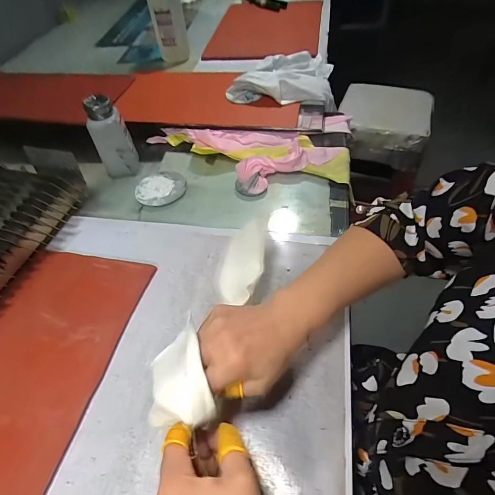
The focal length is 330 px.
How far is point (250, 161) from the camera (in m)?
0.553
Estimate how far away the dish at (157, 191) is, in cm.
55.4
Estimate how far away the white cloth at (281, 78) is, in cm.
66.9
